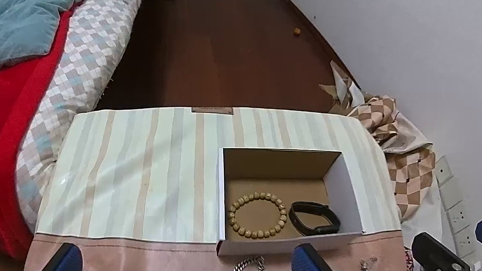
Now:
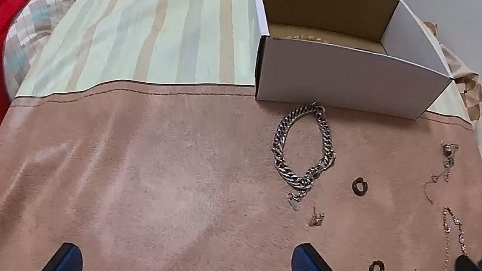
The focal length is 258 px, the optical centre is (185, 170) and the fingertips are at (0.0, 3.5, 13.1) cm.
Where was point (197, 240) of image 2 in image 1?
out of view
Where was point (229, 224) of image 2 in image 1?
out of view
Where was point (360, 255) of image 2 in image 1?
out of view
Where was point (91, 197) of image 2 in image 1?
out of view
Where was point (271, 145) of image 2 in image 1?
out of view
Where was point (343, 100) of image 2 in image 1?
[279, 251]
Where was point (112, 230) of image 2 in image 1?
out of view
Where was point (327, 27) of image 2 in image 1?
[277, 176]
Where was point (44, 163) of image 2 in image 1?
out of view
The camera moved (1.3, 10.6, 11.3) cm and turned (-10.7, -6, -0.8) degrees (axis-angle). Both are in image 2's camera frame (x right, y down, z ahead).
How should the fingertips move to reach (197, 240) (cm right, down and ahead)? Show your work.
In image 1: out of view, so can't triangulate
Depth by eye ≈ 16.5 cm
Right of the camera = (x − centre x) × depth ÷ focal length = (197 − 185) × 16.5 ÷ 258 = 0.8 cm
Down from the camera = (y − centre y) × depth ÷ focal length = (240 − 170) × 16.5 ÷ 258 = 4.5 cm
From the fingertips = (right, down, depth) − fingertips = (0.8, 4.5, 16.5) − (0.0, 3.5, 13.1) = (0.8, 1.0, 3.4) cm
Would closing now pinch that exact spot? no
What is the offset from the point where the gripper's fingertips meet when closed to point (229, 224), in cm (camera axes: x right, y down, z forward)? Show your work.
In image 1: out of view, so can't triangulate
Depth by eye ≈ 16.6 cm
Right of the camera = (x − centre x) × depth ÷ focal length = (229 − 185) × 16.6 ÷ 258 = 2.8 cm
Down from the camera = (y − centre y) × depth ÷ focal length = (224 − 170) × 16.6 ÷ 258 = 3.5 cm
From the fingertips = (right, down, depth) − fingertips = (2.8, 3.5, 16.6) − (0.0, 3.5, 13.1) = (2.8, 0.0, 3.5) cm
Would closing now pinch that exact spot? no
